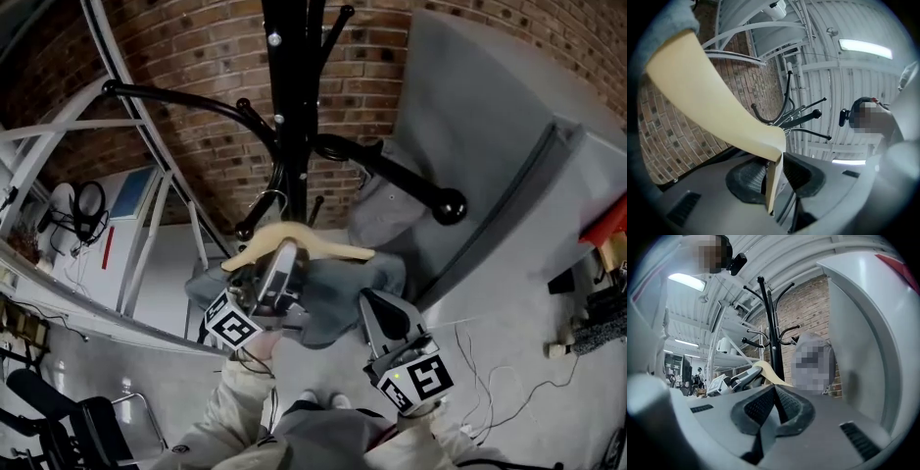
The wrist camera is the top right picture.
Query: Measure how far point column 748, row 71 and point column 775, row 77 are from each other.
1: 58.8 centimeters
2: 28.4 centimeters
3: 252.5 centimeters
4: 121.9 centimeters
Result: 1
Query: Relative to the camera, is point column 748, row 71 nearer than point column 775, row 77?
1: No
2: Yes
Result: 2
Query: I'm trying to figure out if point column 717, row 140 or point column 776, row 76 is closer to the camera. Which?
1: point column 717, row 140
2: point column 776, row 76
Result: 1
